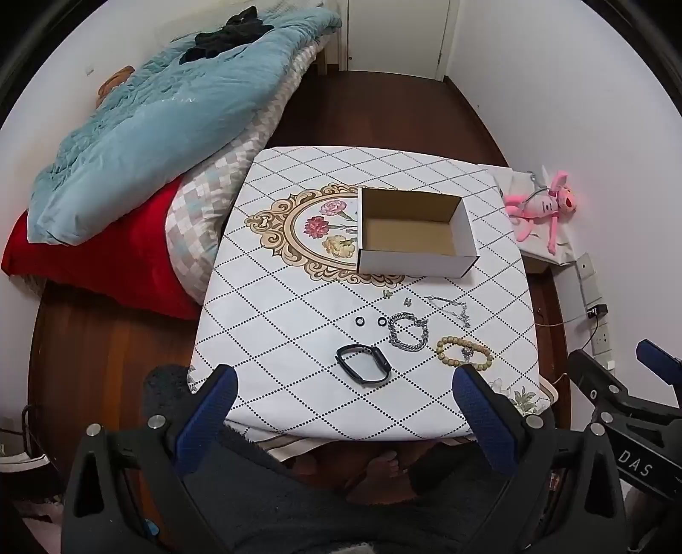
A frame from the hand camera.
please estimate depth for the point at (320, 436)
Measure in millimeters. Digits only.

313

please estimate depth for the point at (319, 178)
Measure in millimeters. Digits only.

489

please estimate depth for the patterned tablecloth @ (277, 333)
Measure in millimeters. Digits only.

365

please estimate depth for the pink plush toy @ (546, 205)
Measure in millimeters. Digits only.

697

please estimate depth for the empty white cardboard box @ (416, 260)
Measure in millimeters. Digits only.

353

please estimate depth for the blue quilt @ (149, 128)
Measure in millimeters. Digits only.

343

